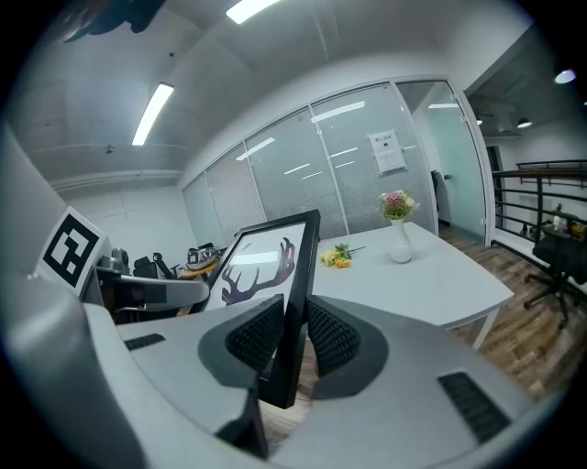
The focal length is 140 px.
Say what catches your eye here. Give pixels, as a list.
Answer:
- table (430, 285)

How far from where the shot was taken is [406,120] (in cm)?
107.9

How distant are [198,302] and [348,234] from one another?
1.729 m

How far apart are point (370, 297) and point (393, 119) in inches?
74.20

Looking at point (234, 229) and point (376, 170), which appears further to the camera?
point (234, 229)

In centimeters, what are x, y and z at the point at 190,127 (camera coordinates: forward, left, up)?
(226.2, 241.7, 235.6)

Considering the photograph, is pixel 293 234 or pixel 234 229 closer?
pixel 293 234

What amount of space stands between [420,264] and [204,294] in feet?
2.367

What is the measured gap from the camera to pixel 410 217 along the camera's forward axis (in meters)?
1.344

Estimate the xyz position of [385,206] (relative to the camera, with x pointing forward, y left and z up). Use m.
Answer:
(0.541, -0.391, 0.106)

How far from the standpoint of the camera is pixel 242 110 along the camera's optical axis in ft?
5.868

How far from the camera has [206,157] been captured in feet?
7.495

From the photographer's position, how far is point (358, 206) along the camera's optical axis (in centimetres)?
155.9

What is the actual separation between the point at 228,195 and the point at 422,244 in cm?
261.6

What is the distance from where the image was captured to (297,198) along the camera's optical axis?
71.83 inches

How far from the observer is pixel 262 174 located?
1927 millimetres

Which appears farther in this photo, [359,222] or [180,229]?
[180,229]

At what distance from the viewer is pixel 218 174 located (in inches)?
89.02
